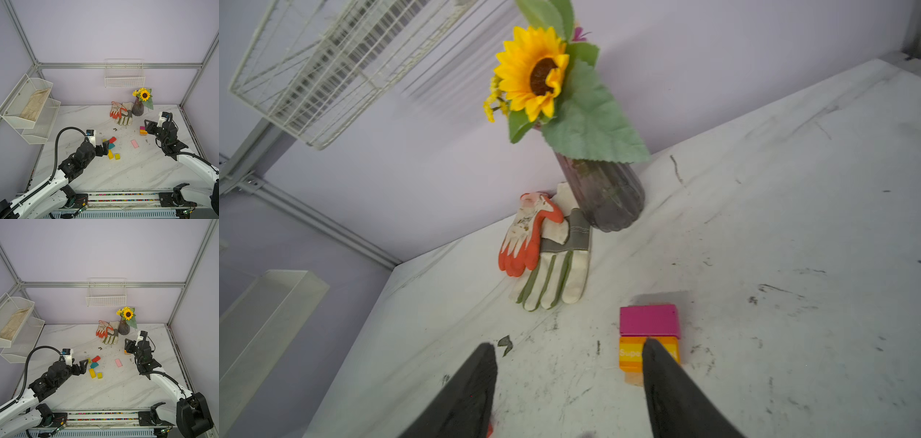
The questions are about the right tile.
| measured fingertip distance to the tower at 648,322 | 19.7 cm |
